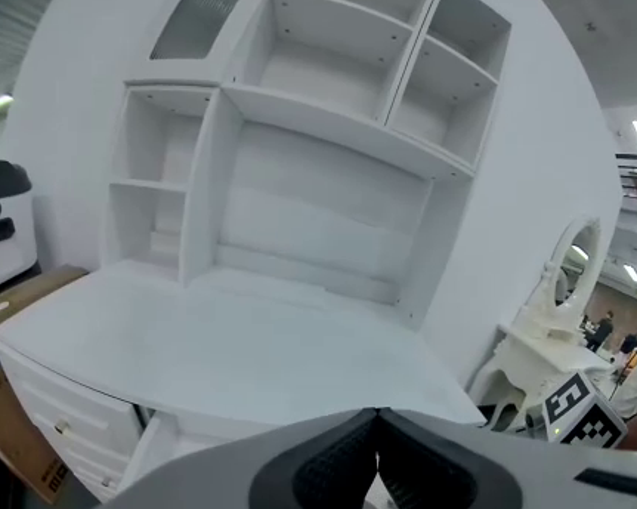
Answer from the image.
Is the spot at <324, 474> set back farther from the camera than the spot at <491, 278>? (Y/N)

N.

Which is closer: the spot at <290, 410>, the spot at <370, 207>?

The spot at <290, 410>.

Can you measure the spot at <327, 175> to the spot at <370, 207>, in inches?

7.4 inches.

